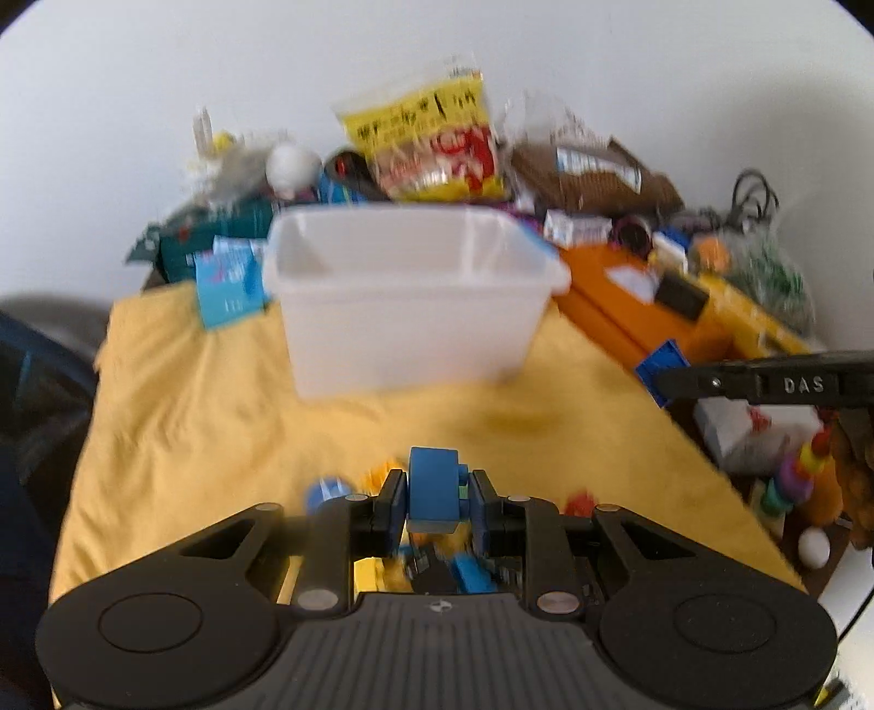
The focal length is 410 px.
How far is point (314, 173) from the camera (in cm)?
61.1
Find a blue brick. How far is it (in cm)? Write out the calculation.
Location: (434, 492)
Endpoints: (437, 533), (438, 448)
Span in pixels = √((438 - 437)² + (533 - 448)²) = 85 px
True span ≈ 3.1 cm
Depth = focal length × true span / span in pixels = 410 × 3.1 / 85 = 15.0 cm
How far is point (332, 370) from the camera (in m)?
0.374
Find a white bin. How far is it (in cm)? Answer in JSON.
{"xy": [407, 294], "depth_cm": 32.9}
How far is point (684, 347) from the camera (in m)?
0.406
